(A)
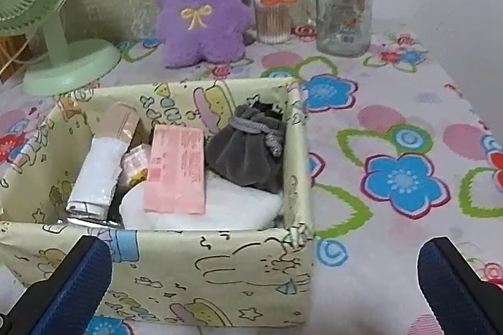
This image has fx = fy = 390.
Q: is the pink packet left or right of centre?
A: Left.
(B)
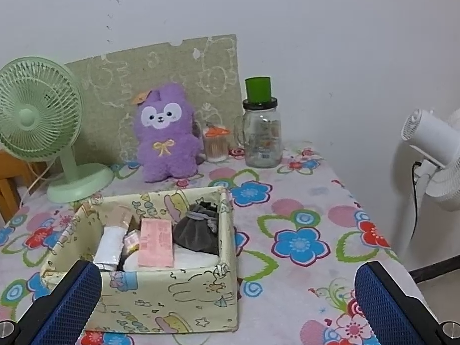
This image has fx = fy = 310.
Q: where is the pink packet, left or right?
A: Left.
